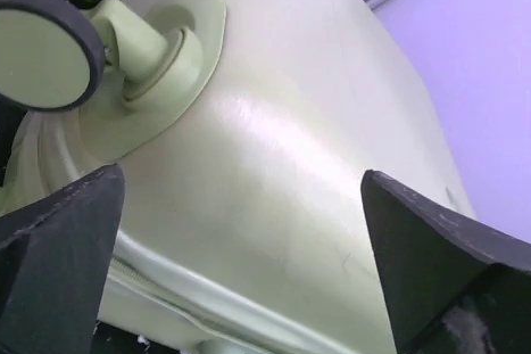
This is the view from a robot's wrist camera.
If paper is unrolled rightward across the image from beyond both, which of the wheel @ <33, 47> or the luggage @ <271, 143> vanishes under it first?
the wheel

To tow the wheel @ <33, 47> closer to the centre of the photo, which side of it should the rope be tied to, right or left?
right

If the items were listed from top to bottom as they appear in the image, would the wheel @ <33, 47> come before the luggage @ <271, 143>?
yes

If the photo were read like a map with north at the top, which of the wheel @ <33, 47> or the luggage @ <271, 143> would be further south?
the luggage

